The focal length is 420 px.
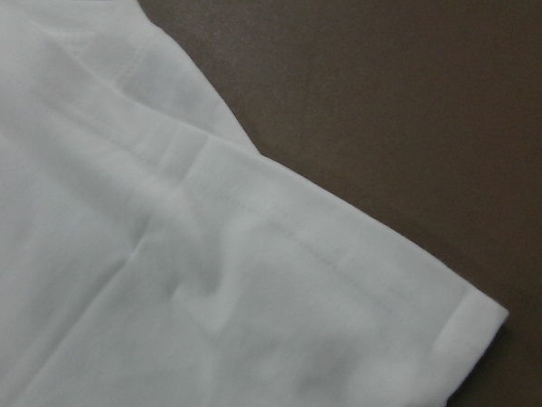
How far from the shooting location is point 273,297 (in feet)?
0.519

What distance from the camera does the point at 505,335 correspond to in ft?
0.473

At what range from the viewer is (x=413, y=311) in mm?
149

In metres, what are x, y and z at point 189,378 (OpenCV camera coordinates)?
(-0.030, 0.065, 0.157)

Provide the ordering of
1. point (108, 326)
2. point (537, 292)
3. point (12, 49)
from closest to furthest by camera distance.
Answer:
1. point (537, 292)
2. point (108, 326)
3. point (12, 49)

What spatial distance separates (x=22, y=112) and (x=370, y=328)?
176 millimetres

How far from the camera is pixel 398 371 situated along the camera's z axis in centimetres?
14.5

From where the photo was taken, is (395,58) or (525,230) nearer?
(525,230)

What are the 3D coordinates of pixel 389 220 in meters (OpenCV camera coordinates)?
(0.045, 0.007, 0.159)

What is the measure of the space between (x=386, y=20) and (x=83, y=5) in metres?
0.141

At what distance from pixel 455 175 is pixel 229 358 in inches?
4.28

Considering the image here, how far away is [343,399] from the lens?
0.477 feet

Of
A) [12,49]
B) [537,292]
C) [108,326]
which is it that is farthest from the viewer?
[12,49]

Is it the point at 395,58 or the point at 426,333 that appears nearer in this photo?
the point at 426,333

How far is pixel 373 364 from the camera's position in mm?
147

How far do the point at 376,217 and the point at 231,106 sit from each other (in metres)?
0.076

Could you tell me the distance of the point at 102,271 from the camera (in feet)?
0.562

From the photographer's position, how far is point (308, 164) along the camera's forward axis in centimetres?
16.9

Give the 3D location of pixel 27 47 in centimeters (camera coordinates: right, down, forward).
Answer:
(-11.1, -7.2, 19.5)

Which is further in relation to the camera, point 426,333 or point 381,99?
point 381,99

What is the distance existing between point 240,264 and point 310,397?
0.175 ft

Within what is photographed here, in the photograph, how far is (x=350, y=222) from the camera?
15.9 centimetres

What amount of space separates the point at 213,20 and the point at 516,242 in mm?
154
